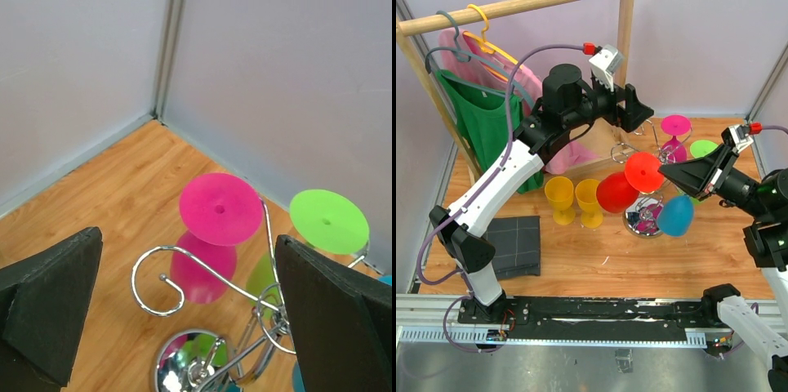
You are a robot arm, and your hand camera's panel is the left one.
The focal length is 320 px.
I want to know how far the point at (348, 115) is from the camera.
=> Approximately 23.9 inches.
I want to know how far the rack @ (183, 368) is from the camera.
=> Approximately 19.1 inches.
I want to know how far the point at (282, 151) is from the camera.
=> Approximately 29.1 inches.
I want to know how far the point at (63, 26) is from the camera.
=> Approximately 19.7 inches.
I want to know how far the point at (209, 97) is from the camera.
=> Approximately 30.5 inches.
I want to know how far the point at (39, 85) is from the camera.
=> Approximately 20.9 inches.
